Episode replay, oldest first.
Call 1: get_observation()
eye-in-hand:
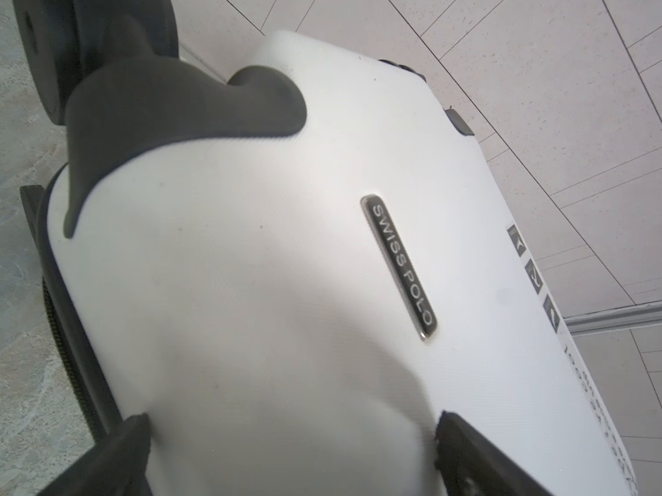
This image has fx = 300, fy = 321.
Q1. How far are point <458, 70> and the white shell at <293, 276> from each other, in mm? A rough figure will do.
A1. about 446 mm

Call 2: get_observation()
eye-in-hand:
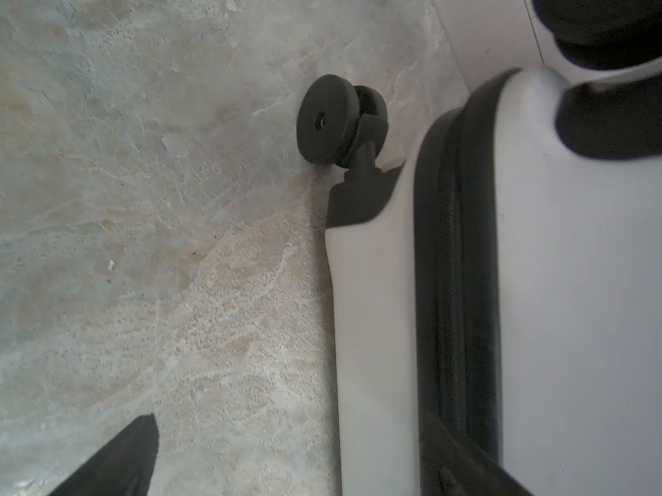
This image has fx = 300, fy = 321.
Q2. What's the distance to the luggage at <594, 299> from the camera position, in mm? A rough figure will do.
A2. about 112 mm

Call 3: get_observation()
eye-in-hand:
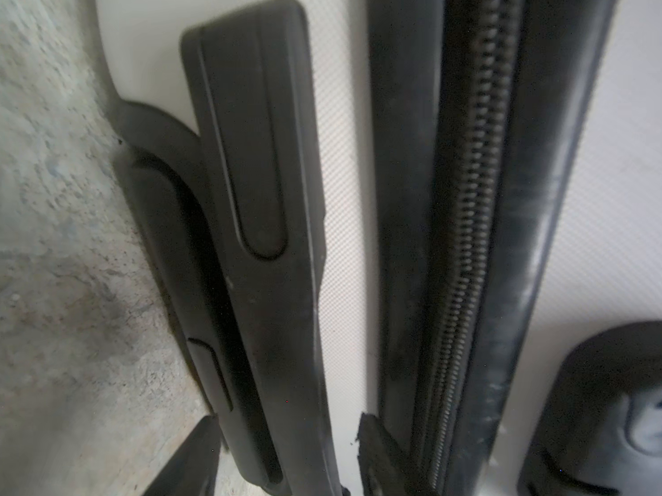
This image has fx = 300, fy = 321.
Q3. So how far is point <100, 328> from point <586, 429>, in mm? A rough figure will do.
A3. about 133 mm

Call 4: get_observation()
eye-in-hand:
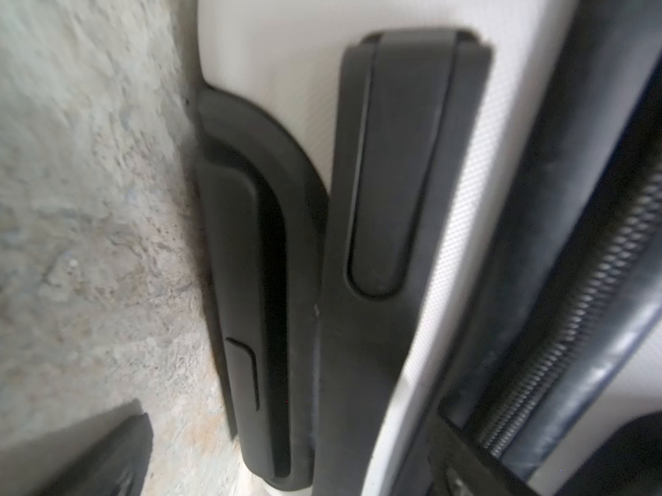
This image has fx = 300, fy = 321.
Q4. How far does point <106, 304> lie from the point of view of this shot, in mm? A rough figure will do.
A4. about 67 mm

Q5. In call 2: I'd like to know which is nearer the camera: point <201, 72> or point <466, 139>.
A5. point <466, 139>

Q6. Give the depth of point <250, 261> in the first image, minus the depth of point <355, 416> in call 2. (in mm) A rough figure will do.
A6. -116 mm

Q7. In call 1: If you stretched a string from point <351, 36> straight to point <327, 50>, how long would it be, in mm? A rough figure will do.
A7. about 284 mm

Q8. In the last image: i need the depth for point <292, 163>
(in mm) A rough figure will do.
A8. about 77 mm

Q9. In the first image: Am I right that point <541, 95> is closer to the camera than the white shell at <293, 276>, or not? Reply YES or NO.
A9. NO

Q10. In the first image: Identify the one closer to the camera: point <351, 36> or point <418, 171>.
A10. point <418, 171>

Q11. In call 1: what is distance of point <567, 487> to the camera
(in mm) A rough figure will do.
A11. about 148 mm

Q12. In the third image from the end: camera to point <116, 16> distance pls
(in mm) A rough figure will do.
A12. about 159 mm

